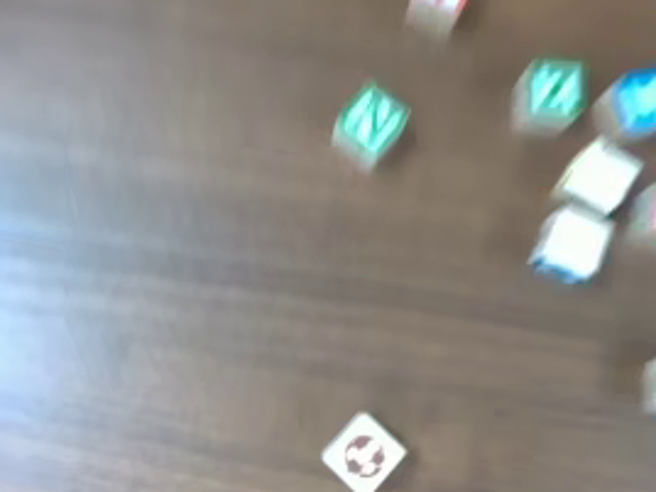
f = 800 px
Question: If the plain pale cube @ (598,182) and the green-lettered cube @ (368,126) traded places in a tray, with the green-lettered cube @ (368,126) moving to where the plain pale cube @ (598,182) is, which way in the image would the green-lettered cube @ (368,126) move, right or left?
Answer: right

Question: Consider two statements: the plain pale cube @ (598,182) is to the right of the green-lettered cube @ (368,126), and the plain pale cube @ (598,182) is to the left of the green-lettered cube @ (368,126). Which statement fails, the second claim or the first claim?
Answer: the second claim

